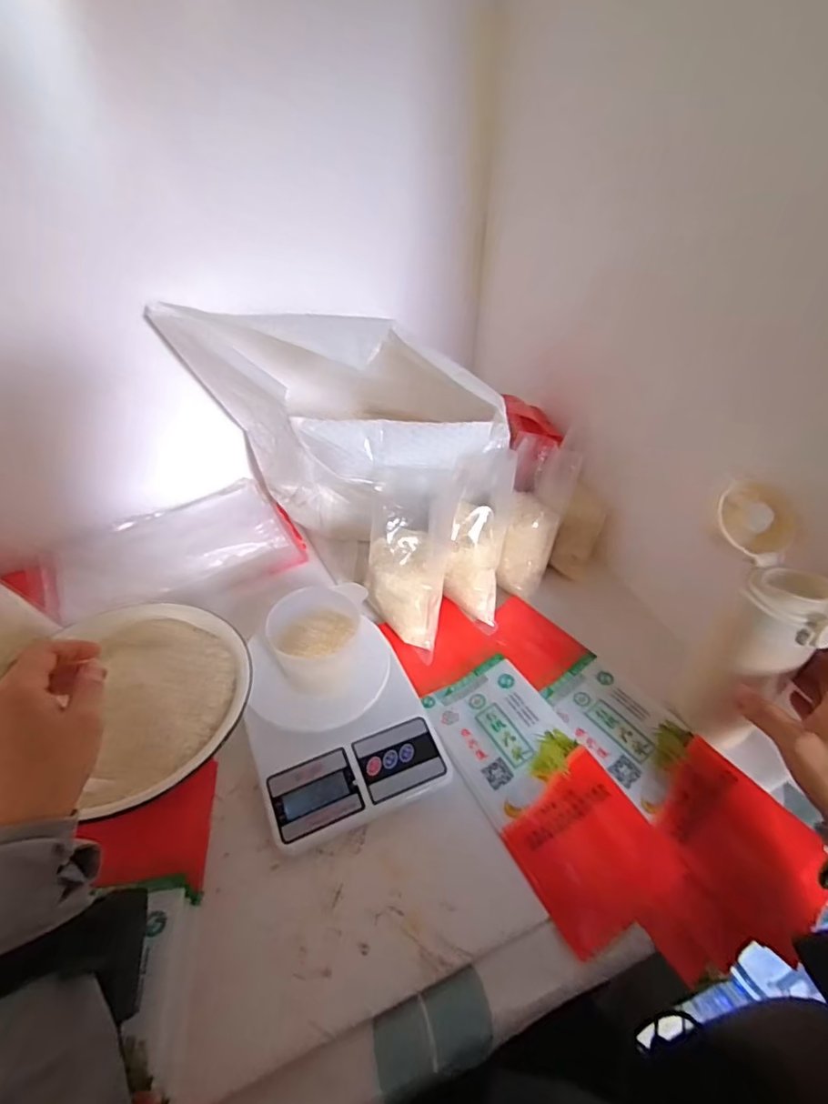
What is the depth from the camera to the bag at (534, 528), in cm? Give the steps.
Edge pixels: (550, 447), (525, 600)
Real size across the view ~ 17.2 cm
Apparent size = sqrt((550 - 525)**2 + (600 - 447)**2) = 155 px
Focal length ~ 550 px
Depth = focal length * real size / apparent size = 550 * 17.2 / 155 = 61.0 cm
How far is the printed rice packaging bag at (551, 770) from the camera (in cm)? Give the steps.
Edge pixels: (500, 615), (684, 963)
Real size across the view ~ 35.3 cm
Apparent size = sqrt((684 - 500)**2 + (963 - 615)**2) = 394 px
Depth = focal length * real size / apparent size = 550 * 35.3 / 394 = 49.3 cm
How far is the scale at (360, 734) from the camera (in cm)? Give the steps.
Edge pixels: (260, 636), (347, 830)
Real size across the view ~ 19.4 cm
Apparent size = sqrt((347 - 260)**2 + (830 - 636)**2) = 213 px
Depth = focal length * real size / apparent size = 550 * 19.4 / 213 = 50.1 cm
